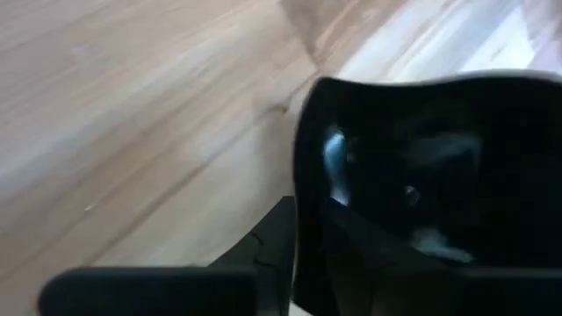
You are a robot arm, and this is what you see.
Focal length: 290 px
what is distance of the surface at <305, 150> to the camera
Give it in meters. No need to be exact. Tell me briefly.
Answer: The surface at <305, 150> sits 0.12 m from the camera.
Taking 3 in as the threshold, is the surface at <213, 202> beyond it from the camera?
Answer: yes
